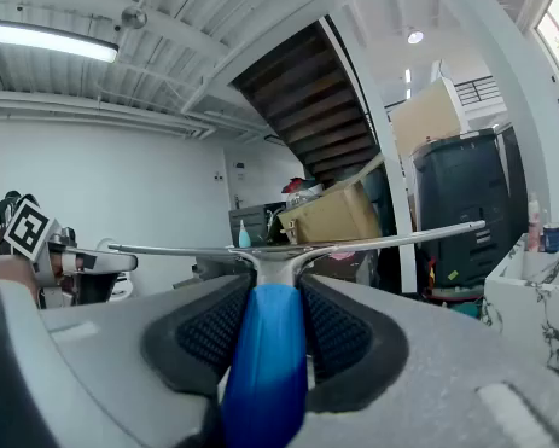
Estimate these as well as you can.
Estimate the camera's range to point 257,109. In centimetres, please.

212.1 cm from the camera.

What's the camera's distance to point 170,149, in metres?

It's about 2.417 m away.

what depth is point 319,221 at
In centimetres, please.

Approximately 110.0 cm.

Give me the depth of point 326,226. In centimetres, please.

Approximately 108.1 cm.

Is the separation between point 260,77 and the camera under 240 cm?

yes

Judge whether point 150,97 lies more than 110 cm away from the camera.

yes

